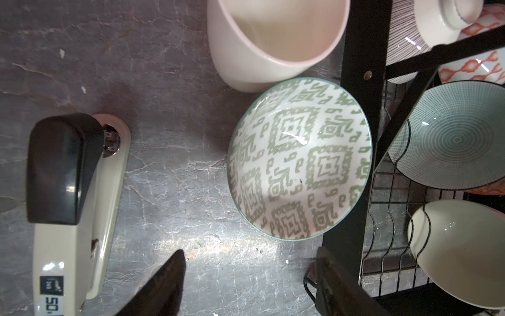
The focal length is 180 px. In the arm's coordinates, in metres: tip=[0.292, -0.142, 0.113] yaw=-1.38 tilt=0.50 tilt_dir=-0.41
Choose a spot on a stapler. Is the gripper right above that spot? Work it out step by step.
Stapler: pixel (79, 144)
Going straight down, the gripper lands at: (220, 201)
Error right in the image ≈ -0.092 m
Error up in the image ≈ 0.058 m
Image right, in the arm's axes = (cos(yaw), sin(yaw)) = (cos(-1.38), sin(-1.38)) = (0.190, -0.982)
Image up, in the arm's axes = (-sin(yaw), cos(yaw)) = (0.982, 0.190)
Move = error right * image right + error up * image up = -0.092 * (0.190, -0.982) + 0.058 * (0.982, 0.190) = (0.039, 0.101) m
Target = tip + move = (0.292, -0.142) + (0.039, 0.101) = (0.331, -0.041) m
Distance to move = sqrt(0.039^2 + 0.101^2) = 0.108 m
Lined up (within 0.02 m)? 0.108 >= 0.02, so no
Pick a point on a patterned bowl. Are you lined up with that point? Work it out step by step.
Patterned bowl: pixel (300, 149)
Going straight down, the gripper lands at: (220, 201)
Error right in the image ≈ 0.078 m
Error up in the image ≈ 0.052 m
Image right, in the arm's axes = (cos(yaw), sin(yaw)) = (cos(-1.38), sin(-1.38)) = (0.190, -0.982)
Image up, in the arm's axes = (-sin(yaw), cos(yaw)) = (0.982, 0.190)
Move = error right * image right + error up * image up = 0.078 * (0.190, -0.982) + 0.052 * (0.982, 0.190) = (0.066, -0.067) m
Target = tip + move = (0.292, -0.142) + (0.066, -0.067) = (0.358, -0.209) m
Distance to move = sqrt(0.066^2 + (-0.067)^2) = 0.094 m
Lined up (within 0.02 m)? 0.094 >= 0.02, so no
